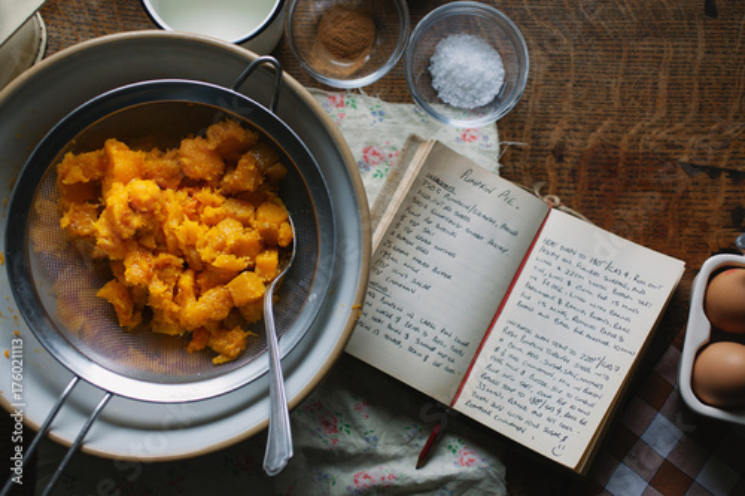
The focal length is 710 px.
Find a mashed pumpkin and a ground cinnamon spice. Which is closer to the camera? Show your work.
Mashed pumpkin: pixel (182, 231), depth: about 43.7 cm
Ground cinnamon spice: pixel (346, 32), depth: about 53.4 cm
Comparison: 43.7 < 53.4
Closer to the camera: mashed pumpkin
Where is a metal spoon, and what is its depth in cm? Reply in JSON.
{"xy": [276, 382], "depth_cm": 42.3}
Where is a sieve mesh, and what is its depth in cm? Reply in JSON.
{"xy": [84, 274], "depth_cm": 46.3}
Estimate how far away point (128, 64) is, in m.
0.439
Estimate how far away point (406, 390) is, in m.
0.514
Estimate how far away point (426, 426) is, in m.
0.515
